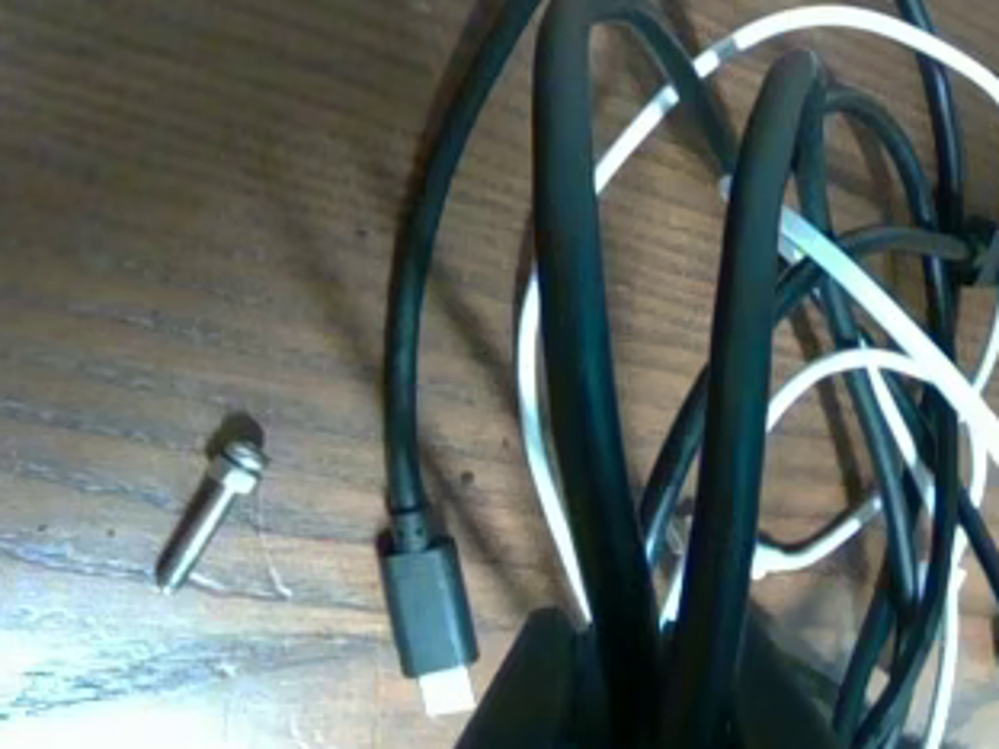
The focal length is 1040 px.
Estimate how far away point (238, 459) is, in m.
0.145
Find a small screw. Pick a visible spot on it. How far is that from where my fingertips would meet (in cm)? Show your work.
Where the fingertips would meet: pixel (628, 665), depth: about 9.5 cm
Small screw: pixel (235, 465), depth: about 14.4 cm
Forward = object depth - fingertip depth = 14.4 - 9.5 = 4.9 cm
Right of the fingertips: about -5.5 cm
Down from the fingertips: about -1.0 cm
Total distance = sqrt(forward^2 + right^2 + down^2) = sqrt(4.9^2 + (-5.5)^2 + (-1.0)^2) = 7.4 cm
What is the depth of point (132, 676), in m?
0.144
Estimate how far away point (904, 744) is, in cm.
23.0
